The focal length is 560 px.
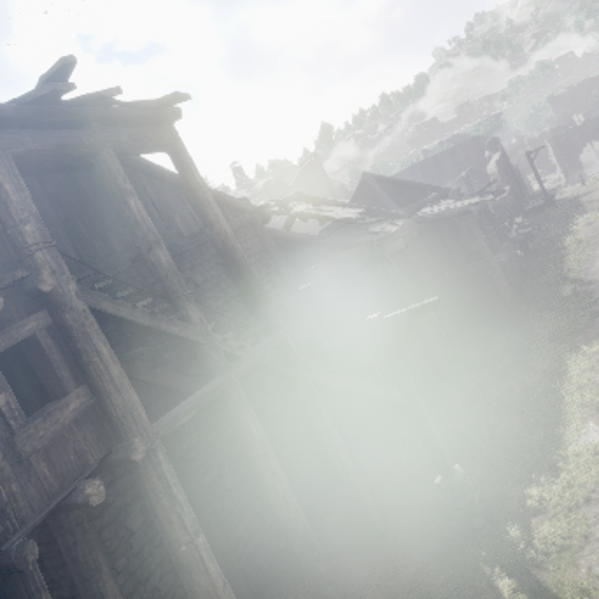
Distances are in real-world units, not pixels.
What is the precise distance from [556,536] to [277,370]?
6.01 m

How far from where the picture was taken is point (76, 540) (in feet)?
31.8

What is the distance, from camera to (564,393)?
15.4 metres

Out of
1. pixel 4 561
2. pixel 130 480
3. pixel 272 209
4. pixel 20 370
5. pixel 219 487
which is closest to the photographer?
pixel 4 561

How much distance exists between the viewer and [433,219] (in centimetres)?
2364

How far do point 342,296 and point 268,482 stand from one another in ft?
35.6

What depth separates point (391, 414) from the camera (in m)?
18.7

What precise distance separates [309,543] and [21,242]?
728cm

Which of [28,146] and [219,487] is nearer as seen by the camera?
[28,146]

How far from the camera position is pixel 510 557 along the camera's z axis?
10560mm

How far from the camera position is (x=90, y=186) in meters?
12.5

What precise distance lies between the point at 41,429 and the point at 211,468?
566cm

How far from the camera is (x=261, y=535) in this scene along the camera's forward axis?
13.4 m

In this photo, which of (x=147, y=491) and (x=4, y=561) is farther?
(x=147, y=491)

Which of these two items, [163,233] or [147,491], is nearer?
[147,491]

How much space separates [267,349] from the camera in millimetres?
11956

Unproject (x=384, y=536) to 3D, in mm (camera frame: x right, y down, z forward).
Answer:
(1907, 5181, 13125)

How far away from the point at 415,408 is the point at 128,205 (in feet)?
22.4

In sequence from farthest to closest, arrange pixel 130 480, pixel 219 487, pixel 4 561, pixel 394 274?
pixel 394 274 > pixel 219 487 > pixel 130 480 > pixel 4 561

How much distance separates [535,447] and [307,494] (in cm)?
575

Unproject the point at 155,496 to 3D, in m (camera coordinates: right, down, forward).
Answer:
(-2.10, 2.81, 8.63)

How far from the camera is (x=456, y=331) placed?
22.8m

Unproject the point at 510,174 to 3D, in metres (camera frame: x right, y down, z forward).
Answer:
(17.79, -10.69, 45.86)
